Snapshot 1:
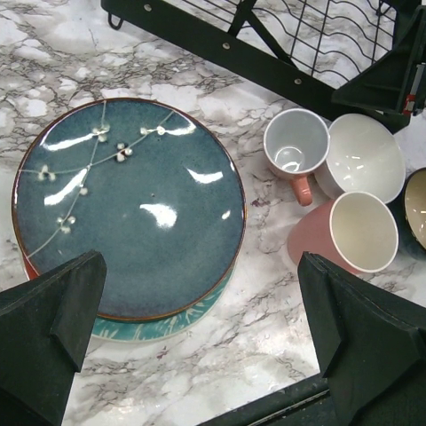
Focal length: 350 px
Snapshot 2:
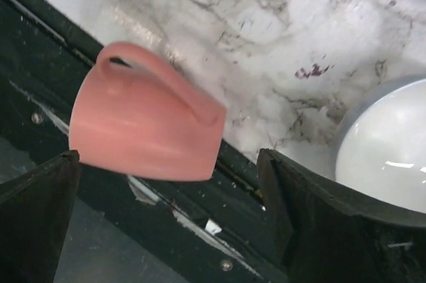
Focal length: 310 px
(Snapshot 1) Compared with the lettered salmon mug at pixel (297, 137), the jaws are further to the left in the image.
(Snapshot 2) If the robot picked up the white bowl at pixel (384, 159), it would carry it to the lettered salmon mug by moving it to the left in the frame.
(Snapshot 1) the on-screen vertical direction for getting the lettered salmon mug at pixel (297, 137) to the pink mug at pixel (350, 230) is down
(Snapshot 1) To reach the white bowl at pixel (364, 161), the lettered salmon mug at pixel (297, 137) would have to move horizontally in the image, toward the right.
